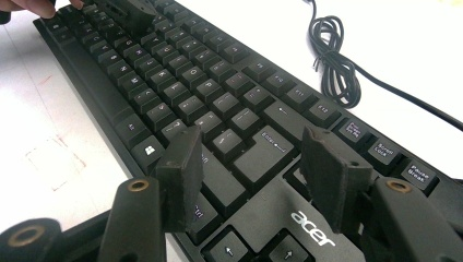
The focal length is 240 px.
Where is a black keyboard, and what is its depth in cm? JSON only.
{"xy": [167, 79], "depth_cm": 17.4}
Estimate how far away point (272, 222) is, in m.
0.12
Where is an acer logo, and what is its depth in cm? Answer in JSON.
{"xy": [317, 235], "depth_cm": 11.3}
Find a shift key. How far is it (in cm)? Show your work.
Position in the image: (272, 152)
Edge pixels: (240, 179), (282, 138)
Apparent span = sqrt((282 - 240)**2 + (179 - 138)**2) = 59 px
Real span ~ 3.5 cm
Distance from the camera = focal length * real span / apparent span = 240 * 3.5 / 59 = 14.2 cm
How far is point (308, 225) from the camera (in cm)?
11.6
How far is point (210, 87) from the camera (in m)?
0.17
